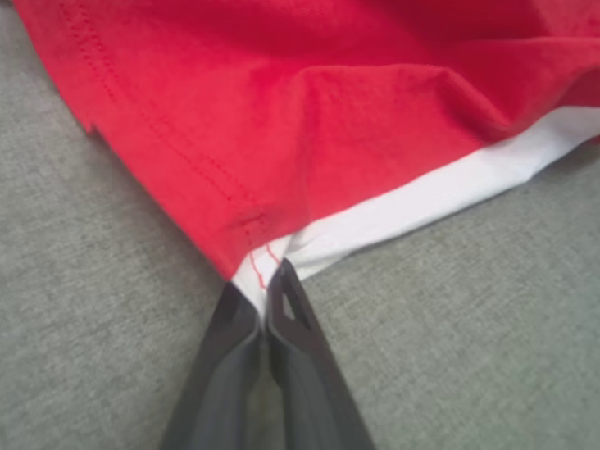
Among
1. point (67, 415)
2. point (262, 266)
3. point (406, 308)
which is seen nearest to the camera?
point (67, 415)

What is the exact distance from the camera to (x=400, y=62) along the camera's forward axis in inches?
6.14

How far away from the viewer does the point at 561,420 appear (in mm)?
120

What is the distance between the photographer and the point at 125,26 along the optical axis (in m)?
0.12

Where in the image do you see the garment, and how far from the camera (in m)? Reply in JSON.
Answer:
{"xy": [319, 75], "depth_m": 0.137}

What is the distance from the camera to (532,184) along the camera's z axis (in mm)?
172

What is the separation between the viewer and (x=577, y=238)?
16.6 cm

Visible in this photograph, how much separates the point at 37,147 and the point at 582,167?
8.66 inches

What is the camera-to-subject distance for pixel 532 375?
0.12 metres

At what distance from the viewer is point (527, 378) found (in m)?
0.12

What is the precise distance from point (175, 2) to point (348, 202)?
0.274ft

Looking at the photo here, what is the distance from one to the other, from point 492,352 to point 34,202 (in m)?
0.13

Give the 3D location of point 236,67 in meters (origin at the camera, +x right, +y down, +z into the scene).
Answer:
(-0.022, -0.053, 0.136)

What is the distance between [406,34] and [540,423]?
0.451 ft

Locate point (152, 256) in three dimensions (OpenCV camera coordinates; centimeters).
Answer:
(-3.7, 0.8, 9.9)

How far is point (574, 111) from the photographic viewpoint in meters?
0.15

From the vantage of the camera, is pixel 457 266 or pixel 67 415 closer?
pixel 67 415

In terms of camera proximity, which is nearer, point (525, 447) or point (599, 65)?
point (525, 447)
